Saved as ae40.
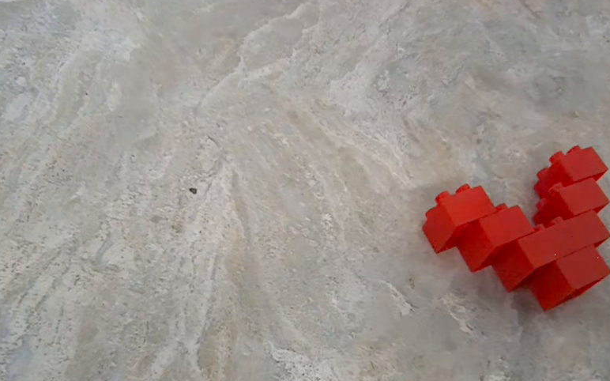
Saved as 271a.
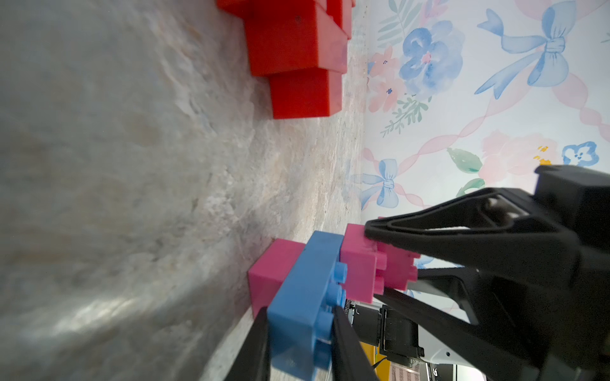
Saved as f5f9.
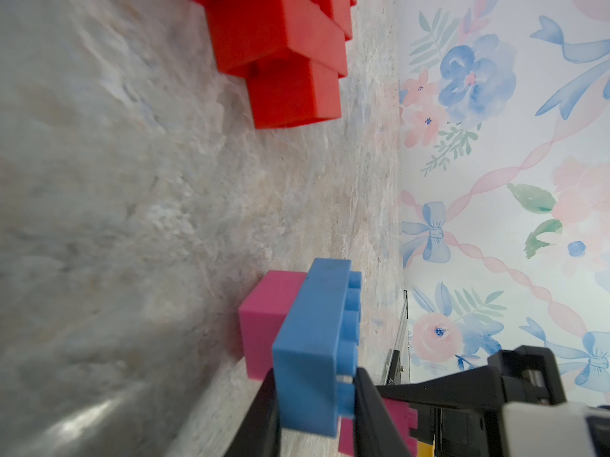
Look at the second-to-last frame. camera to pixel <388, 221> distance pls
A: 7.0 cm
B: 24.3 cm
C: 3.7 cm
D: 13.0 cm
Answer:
D
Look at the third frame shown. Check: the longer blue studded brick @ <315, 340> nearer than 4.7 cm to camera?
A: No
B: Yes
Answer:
A
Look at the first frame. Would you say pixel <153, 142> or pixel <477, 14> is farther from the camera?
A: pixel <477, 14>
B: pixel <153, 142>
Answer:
A
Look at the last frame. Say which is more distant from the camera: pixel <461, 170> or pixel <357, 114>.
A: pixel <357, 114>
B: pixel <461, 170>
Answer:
B
